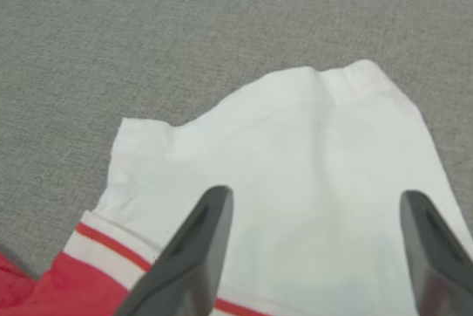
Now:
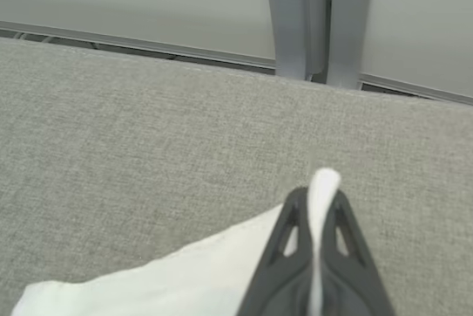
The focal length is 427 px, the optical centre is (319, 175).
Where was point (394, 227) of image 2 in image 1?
out of view
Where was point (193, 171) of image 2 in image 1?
[311, 34]
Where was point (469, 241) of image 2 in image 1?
out of view
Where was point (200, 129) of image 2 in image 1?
[315, 4]
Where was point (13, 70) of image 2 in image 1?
out of view
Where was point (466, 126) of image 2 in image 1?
out of view
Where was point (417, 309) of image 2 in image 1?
out of view
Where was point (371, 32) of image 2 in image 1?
out of view
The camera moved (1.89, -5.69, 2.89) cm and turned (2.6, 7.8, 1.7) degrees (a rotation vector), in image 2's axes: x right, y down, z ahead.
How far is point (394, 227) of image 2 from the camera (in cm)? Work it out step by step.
Same point in image 1: out of view, so can't triangulate
Estimated depth ≈ 16.6 cm
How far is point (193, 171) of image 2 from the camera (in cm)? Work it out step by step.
Same point in image 1: (311, 34)
Lens distortion: small
Corrected for the turn = (311, 34) rotated by (-2.6, -7.8, -1.7) degrees = (249, 55)
Parallax in y = 55 − 171 = -116 px
Pixels from centre = 55 − 175 = -120 px
Depth = (focal length × move down − pixels from centre × move ahead) / parallax = (427 × (-5.69) − (-120) × 2.89) / (-116) = (-2429.63 − (-346.8)) / (-116) = -2082.83 / (-116) = 18.0 cm
